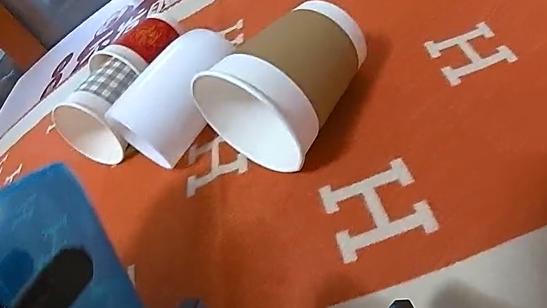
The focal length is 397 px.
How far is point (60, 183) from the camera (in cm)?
15.5
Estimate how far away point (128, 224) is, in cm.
25.7
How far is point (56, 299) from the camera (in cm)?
12.8
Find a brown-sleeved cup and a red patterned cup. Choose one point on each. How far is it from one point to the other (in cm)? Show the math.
Brown-sleeved cup: at (277, 86), depth ≈ 17.1 cm
Red patterned cup: at (149, 36), depth ≈ 29.9 cm
Offset across the image ≈ 15.1 cm
Depth offset = 29.9 - 17.1 = 12.8 cm
Total distance = sqrt(offset across the image^2 + depth offset^2) = sqrt(15.1^2 + 12.8^2) = 19.8 cm
